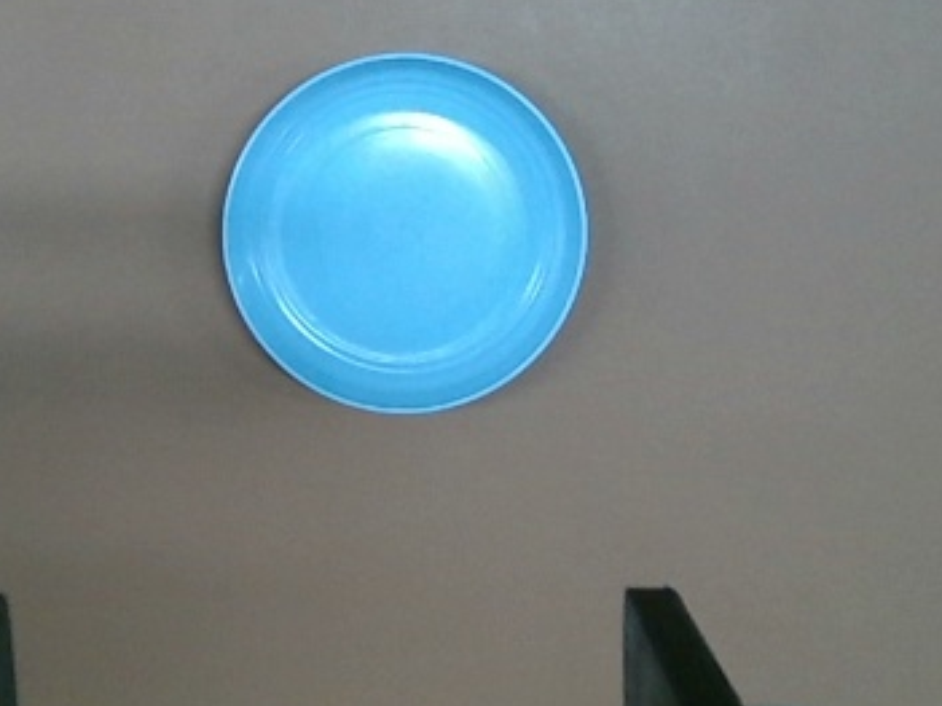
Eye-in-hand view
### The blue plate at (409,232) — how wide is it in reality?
0.199 m

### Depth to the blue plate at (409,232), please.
0.581 m

